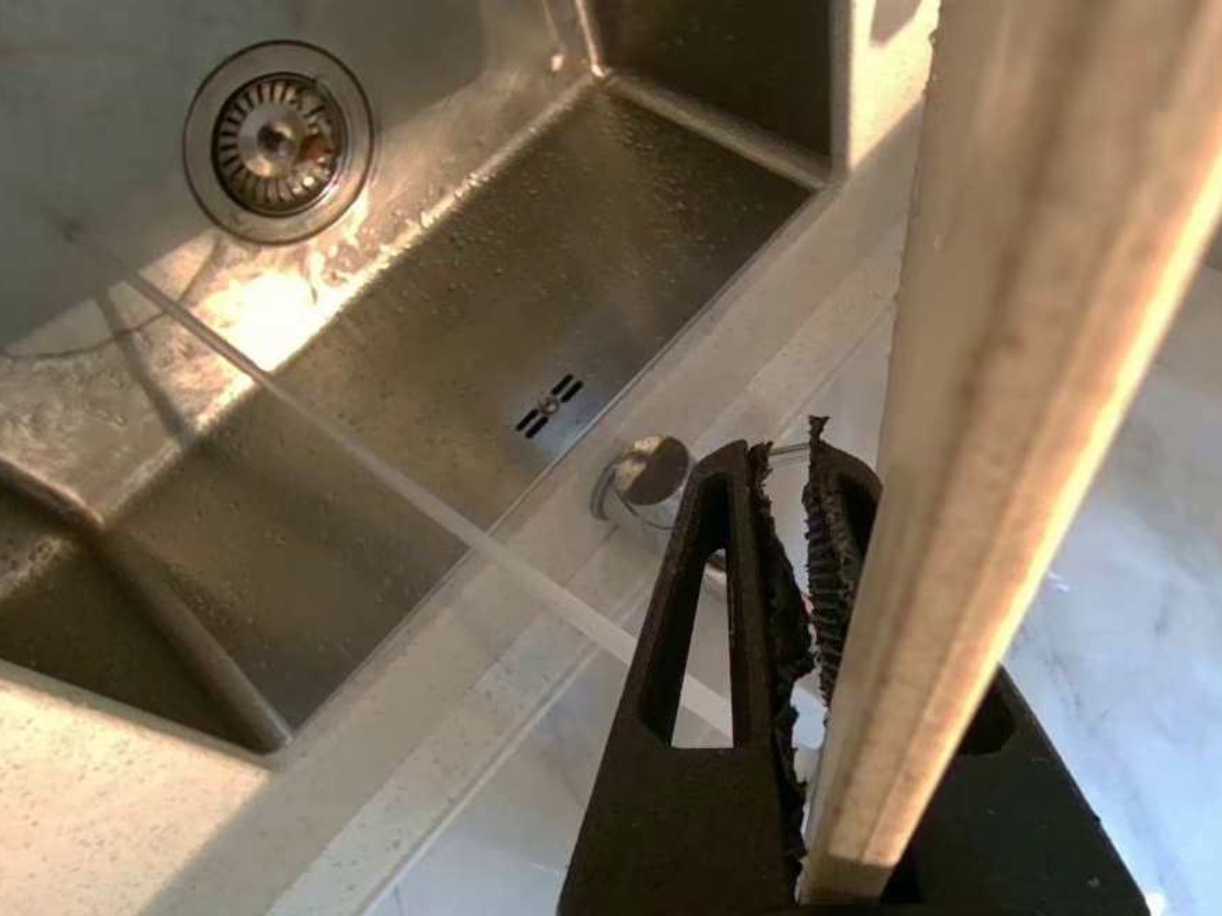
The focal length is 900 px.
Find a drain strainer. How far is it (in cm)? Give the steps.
Pixel: (280, 127)
Edge pixels: (185, 142), (371, 142)
Apparent size = 371 − 185 = 186 px
Actual size ≈ 10.9 cm
Distance = focal length × actual size ÷ apparent size = 900 × 10.9 ÷ 186 = 52.7 cm
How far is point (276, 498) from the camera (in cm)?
55.0
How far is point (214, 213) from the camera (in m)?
0.505
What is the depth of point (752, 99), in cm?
60.9
